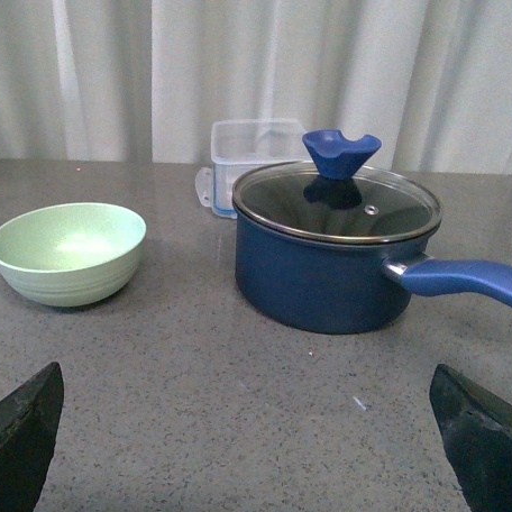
Is the green bowl near <67, 254> found on the right side of the jaws from the camera's view?
A) Yes
B) No
B) No
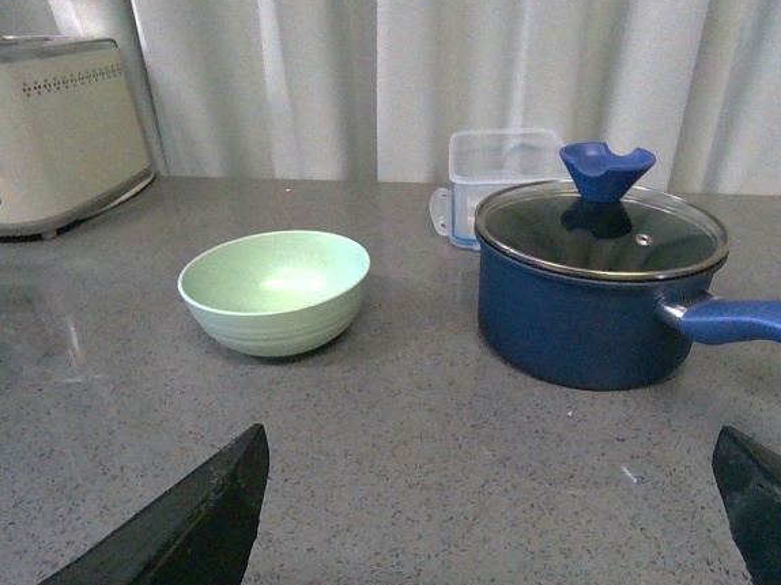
Is the green bowl near <275, 291> found on the right side of the jaws from the camera's view?
A) No
B) Yes
A) No
